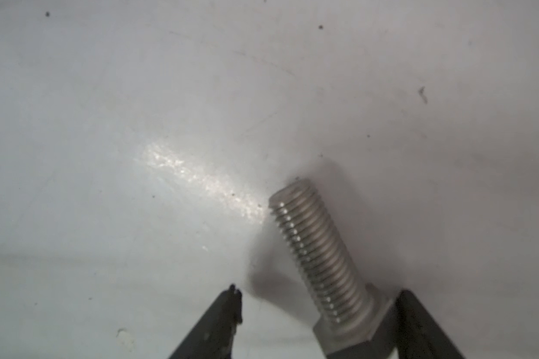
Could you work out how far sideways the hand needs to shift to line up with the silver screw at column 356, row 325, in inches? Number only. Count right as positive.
0.5
